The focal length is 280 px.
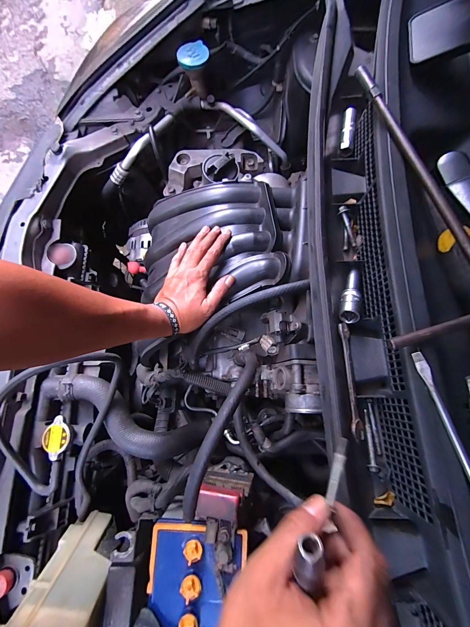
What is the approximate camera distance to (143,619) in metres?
0.35

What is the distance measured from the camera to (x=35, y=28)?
1.80m

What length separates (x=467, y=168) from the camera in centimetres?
30.4

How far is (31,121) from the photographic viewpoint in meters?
1.59

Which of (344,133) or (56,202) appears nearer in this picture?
(344,133)

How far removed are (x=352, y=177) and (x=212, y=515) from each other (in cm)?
47.0

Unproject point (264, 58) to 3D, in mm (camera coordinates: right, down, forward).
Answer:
(64, -548, 599)

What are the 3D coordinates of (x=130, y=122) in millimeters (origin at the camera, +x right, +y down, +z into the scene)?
(-221, -402, 588)

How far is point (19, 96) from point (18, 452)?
2129 millimetres

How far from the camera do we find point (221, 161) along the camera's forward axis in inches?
20.65

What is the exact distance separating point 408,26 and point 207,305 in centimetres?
42.6

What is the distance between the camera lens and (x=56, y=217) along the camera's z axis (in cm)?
56.0

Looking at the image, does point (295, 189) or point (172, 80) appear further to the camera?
point (172, 80)

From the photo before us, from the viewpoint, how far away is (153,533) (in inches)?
14.66

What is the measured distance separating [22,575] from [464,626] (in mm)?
547

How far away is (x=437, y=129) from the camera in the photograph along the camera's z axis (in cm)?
32.6

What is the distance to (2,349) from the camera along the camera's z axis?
0.697ft

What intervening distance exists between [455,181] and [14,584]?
788mm

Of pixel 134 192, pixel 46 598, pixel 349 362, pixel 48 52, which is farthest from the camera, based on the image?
pixel 48 52

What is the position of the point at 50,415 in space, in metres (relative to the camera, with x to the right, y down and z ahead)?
(-0.322, 0.178, 0.487)

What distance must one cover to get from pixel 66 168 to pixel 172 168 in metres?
0.21

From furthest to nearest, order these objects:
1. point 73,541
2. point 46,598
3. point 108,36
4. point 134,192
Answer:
1. point 134,192
2. point 108,36
3. point 73,541
4. point 46,598

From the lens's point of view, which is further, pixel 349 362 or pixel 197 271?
pixel 197 271
